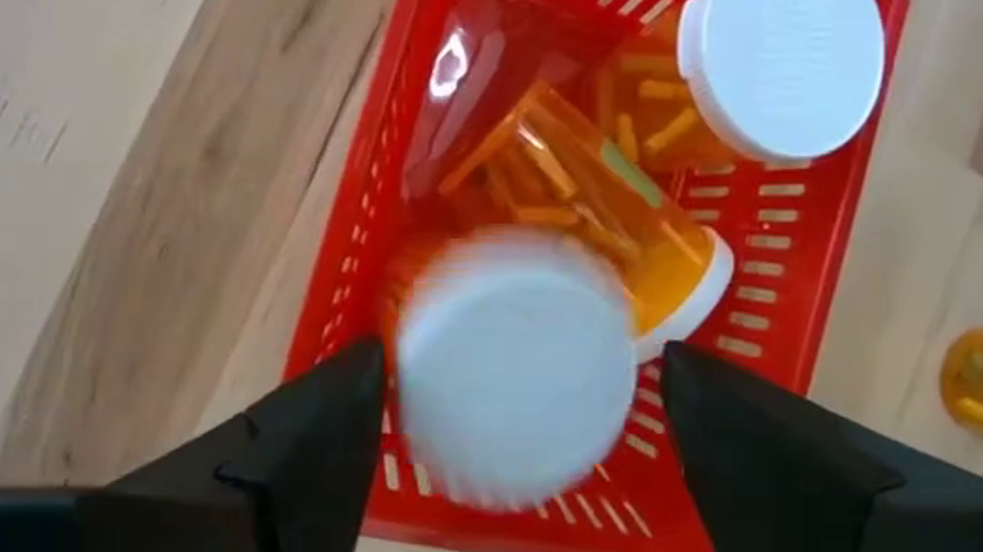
> tool tip to the white cap @ (780,25), distance please
(in inches)
~3.4 in.
